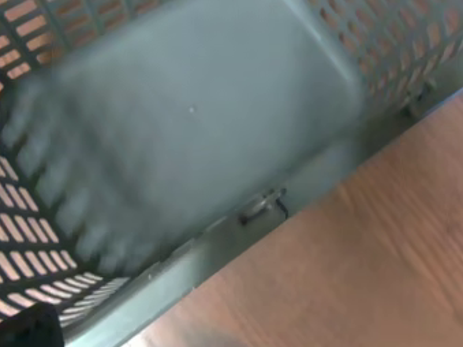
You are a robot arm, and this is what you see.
> Does the grey basket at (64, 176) appear on the left or right relative to the tool tip?
Left
> Along the approach vector, what's the offset from the TCP to the grey basket, in millimetres?
341 mm
